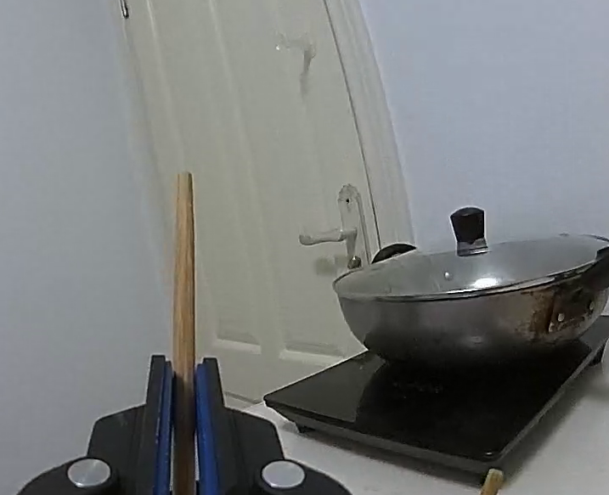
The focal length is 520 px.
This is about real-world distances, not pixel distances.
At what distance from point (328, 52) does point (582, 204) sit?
56.0 centimetres

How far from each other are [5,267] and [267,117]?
0.888 meters

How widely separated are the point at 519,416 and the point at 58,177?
1.472 m

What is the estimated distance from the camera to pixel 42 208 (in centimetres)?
144.2

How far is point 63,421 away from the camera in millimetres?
1433

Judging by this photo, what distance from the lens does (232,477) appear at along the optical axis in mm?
82

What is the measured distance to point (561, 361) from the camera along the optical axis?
485 millimetres

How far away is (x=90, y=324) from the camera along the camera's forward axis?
4.970ft

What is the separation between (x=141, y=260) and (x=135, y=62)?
2.142ft

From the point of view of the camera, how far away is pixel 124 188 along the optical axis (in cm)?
161.7

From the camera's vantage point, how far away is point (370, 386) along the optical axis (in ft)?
1.758

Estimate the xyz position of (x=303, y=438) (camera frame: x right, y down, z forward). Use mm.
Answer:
(5, 199, 528)

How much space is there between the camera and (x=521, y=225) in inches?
30.01

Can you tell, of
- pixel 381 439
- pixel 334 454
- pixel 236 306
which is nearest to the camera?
pixel 381 439

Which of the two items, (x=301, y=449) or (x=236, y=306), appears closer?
(x=301, y=449)

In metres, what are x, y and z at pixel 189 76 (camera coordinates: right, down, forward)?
(-0.301, -0.470, 1.364)

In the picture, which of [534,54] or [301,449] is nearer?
[301,449]

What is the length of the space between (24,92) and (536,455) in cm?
162.0

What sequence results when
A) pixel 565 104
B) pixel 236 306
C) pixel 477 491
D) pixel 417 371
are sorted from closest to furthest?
pixel 477 491 < pixel 417 371 < pixel 565 104 < pixel 236 306

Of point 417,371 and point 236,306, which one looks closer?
point 417,371

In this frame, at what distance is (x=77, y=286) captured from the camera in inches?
58.92

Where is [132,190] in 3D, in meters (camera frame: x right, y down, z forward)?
(-0.555, -0.186, 1.631)

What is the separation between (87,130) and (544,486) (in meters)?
1.588
